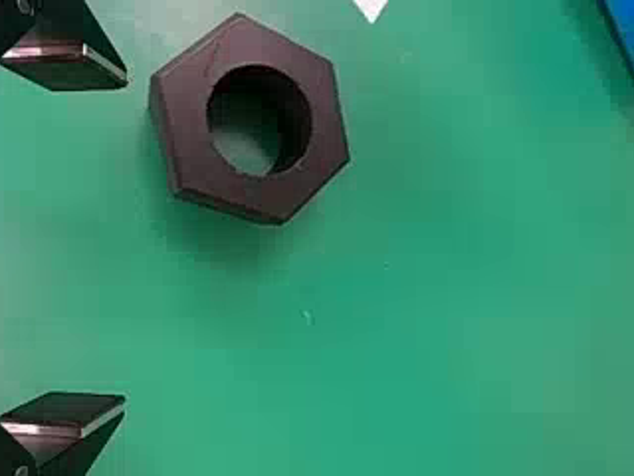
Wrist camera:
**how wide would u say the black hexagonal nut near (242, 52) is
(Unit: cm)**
10

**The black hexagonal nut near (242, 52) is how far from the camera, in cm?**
20

